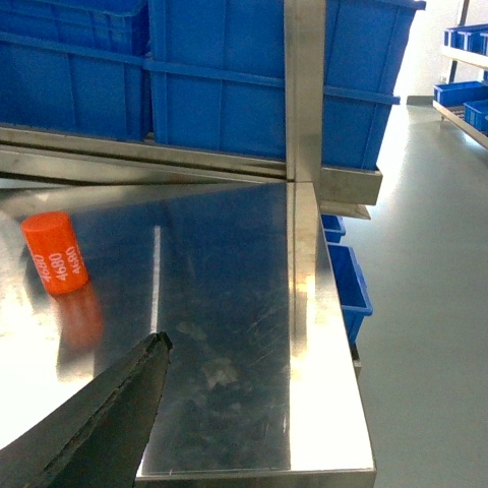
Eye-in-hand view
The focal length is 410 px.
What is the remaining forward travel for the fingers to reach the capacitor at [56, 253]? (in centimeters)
About 29.9 centimeters.
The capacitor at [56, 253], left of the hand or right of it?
Left.
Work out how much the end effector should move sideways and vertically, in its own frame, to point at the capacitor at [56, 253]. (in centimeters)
Left 27.5 centimeters; down 15.1 centimeters.
